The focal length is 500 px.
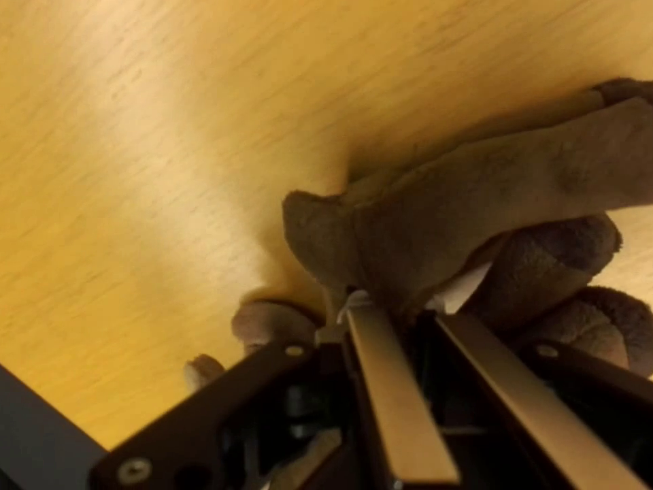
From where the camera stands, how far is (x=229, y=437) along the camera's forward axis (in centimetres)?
8.9

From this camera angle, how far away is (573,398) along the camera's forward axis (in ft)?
0.378

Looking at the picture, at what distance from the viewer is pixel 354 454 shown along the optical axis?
88 millimetres

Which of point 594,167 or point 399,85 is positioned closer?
point 594,167

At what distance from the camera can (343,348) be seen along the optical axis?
12.3cm

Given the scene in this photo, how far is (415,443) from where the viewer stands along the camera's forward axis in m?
0.079

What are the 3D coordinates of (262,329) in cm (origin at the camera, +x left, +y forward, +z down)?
(2.8, 21.9, 3.7)

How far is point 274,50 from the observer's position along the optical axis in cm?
17.4

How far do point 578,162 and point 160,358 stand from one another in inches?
8.35

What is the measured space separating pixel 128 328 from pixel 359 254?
0.157 m

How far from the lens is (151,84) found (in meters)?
0.184

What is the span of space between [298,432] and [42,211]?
0.555ft

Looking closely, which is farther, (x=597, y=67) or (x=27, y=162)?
(x=27, y=162)

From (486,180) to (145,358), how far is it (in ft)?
0.659

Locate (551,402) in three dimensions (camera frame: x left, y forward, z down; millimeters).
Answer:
(-42, 96, 30)

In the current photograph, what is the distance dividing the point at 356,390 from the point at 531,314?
2.60 inches

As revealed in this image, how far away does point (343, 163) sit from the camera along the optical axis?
192mm

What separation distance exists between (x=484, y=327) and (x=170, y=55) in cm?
14.0

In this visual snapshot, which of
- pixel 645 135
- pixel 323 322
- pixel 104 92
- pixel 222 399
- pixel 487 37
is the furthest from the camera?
pixel 323 322

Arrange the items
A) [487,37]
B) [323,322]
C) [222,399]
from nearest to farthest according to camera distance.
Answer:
[222,399], [487,37], [323,322]

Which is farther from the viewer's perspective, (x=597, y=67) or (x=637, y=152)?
(x=597, y=67)

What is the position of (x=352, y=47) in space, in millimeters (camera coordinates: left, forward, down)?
(-8, 171, -67)

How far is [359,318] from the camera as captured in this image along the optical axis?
0.427 ft
